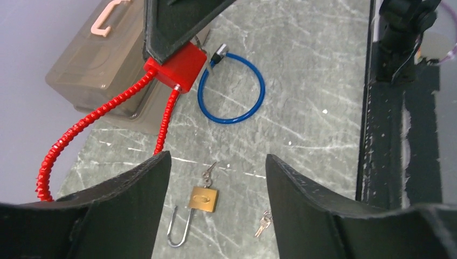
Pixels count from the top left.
Based on this photo, does the key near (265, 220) appear left of the end effector?
(a) No (b) Yes
a
Would a 5 cm forward shift leave the gripper's fingertips short of the key?
(a) No (b) Yes
b
Lateral alignment with the lock: which direction should the gripper move?
(a) left (b) right
a
Would a 10 cm advance along the gripper axis leave the fingertips short of the level of the lock?
(a) Yes (b) No
a
